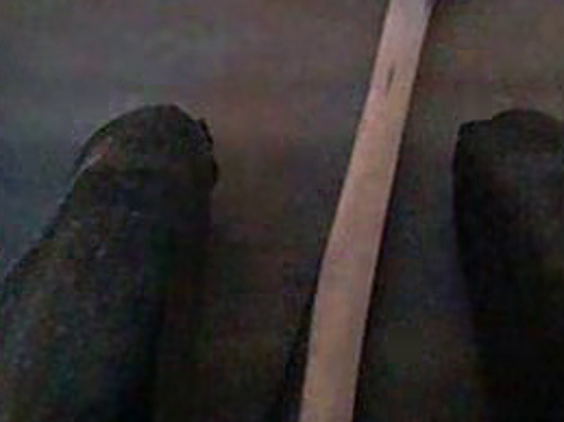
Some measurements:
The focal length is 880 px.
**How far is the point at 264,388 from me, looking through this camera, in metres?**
Around 0.096 m.

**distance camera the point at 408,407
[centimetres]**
9.0 cm from the camera.

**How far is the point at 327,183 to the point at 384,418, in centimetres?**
They're about 2.9 cm apart.

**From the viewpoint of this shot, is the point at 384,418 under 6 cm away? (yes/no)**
No

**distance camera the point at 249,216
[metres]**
Looks like 0.104 m.

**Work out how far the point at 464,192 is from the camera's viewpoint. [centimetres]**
Depth: 10.1 cm.

